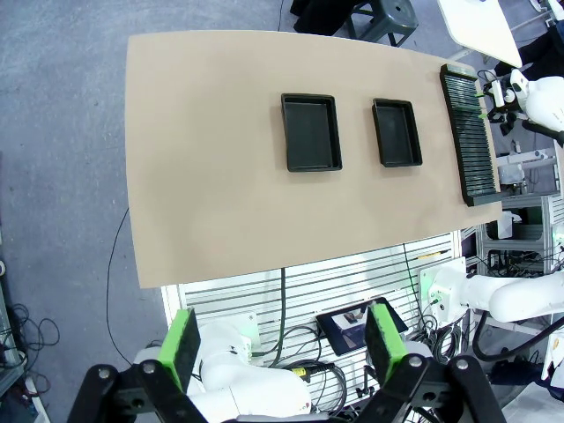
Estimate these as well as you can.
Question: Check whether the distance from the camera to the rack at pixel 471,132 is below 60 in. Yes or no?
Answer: Yes

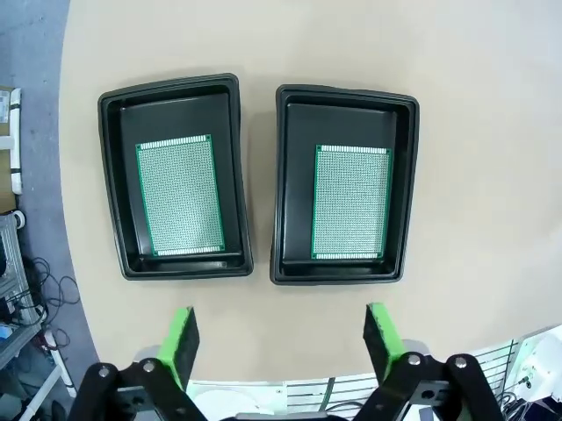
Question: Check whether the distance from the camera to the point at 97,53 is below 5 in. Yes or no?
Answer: No

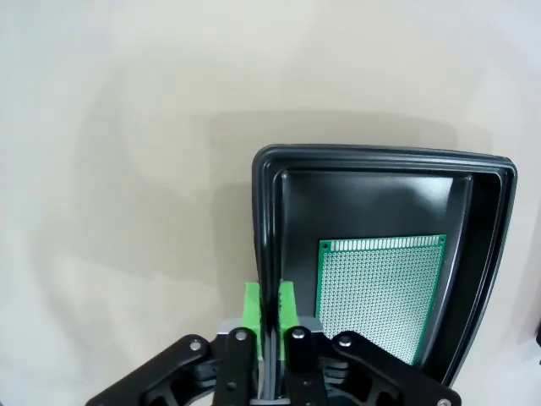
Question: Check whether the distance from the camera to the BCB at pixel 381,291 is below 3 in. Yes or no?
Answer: No

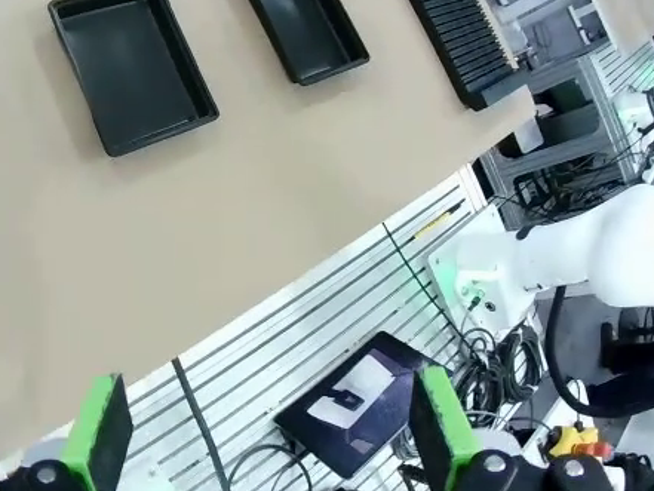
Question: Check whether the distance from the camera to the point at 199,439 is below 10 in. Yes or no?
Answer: No

